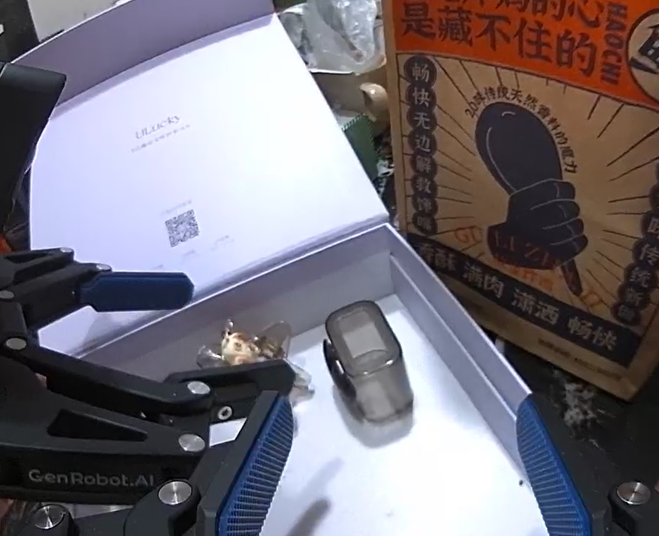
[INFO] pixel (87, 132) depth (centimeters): 30.2
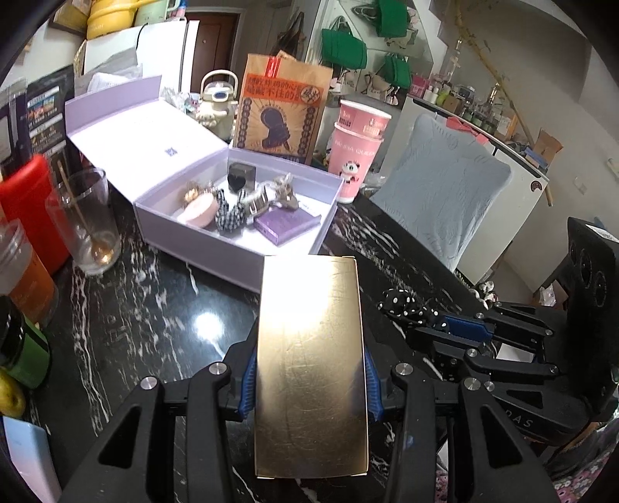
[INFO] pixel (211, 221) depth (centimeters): 30.8
